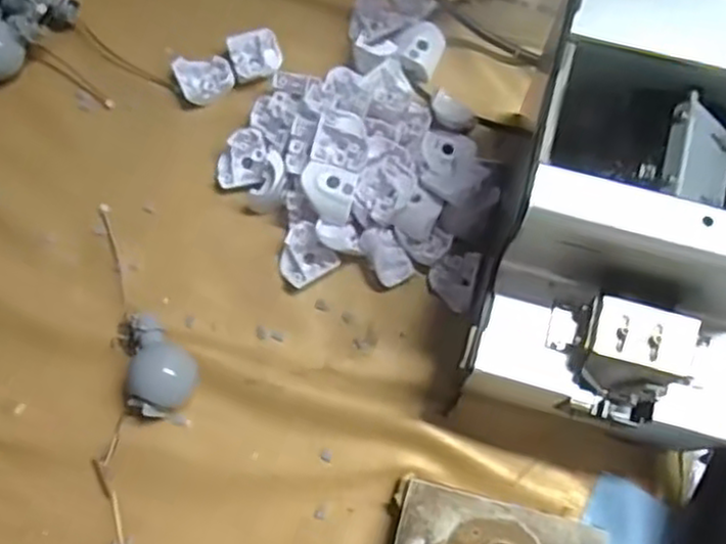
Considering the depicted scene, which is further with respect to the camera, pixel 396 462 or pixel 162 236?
pixel 162 236

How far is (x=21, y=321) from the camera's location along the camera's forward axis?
1.415 ft

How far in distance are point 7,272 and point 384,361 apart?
22.8cm

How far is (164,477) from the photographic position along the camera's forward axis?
407mm

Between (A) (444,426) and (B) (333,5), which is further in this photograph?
(B) (333,5)

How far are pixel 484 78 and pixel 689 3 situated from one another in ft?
0.582

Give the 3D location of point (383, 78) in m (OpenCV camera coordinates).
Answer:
(0.013, -0.119, 0.461)

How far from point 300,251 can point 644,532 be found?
0.242m

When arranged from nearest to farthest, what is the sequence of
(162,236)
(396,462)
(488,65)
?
1. (396,462)
2. (162,236)
3. (488,65)

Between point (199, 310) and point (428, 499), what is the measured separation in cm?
16.8

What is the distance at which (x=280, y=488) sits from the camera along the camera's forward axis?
406 mm

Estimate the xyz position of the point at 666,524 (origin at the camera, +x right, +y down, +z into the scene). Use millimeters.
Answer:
(159, 132, 393)

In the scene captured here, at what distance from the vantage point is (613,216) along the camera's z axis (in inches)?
11.94

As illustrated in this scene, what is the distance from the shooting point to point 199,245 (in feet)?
1.480

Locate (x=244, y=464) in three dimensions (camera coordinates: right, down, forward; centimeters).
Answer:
(-6.4, 10.5, 40.9)

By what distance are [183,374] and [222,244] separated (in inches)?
3.40

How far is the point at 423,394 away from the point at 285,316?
9.2cm

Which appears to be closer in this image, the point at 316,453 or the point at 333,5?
the point at 316,453

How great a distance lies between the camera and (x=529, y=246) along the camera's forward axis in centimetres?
32.3

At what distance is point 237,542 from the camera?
0.400 metres

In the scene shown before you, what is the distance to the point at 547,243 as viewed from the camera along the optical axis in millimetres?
320

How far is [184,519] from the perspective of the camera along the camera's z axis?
0.403 metres

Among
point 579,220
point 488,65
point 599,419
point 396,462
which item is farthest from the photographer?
point 488,65
